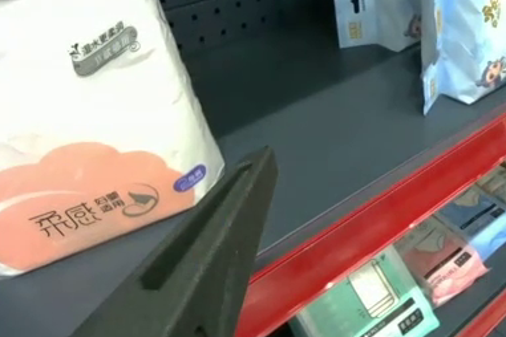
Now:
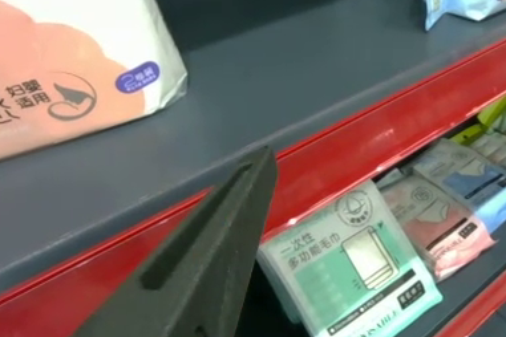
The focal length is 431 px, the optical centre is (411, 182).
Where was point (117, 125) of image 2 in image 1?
[172, 215]
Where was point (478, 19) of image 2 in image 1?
[469, 102]
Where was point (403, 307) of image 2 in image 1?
[403, 333]
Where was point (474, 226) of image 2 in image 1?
[469, 255]
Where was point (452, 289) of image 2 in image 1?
[448, 315]
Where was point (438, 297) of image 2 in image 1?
[436, 323]
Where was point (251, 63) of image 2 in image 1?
[277, 150]
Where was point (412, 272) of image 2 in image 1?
[411, 301]
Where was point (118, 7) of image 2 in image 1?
[178, 130]
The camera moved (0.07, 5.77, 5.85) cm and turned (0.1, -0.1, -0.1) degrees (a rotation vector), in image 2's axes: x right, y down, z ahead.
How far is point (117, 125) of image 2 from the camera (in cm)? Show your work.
In image 1: (172, 215)
Lens distortion: small
Without the rotation = (172, 215) rotated by (-0.1, 0.1, 0.1) degrees = (173, 215)
Parallax in y = 215 − 125 = 90 px
Pixels from centre = 215 − 182 = 33 px
Depth = (focal length × move down − pixels from centre × move ahead) / parallax = (431 × 5.77 − 33 × 5.85) / 90 = (2486.87 − 193.05) / 90 = 2293.82 / 90 = 25.5 cm
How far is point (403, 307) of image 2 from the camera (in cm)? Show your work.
In image 1: (403, 333)
Lens distortion: small
Without the rotation = (403, 333) rotated by (-0.1, 0.1, 0.1) degrees = (403, 334)
Parallax in y = 334 − 307 = 27 px
Pixels from centre = 334 − 182 = 152 px
Depth = (focal length × move down − pixels from centre × move ahead) / parallax = (431 × 5.77 − 152 × 5.85) / 27 = (2486.87 − 889.2) / 27 = 1597.67 / 27 = 59.2 cm
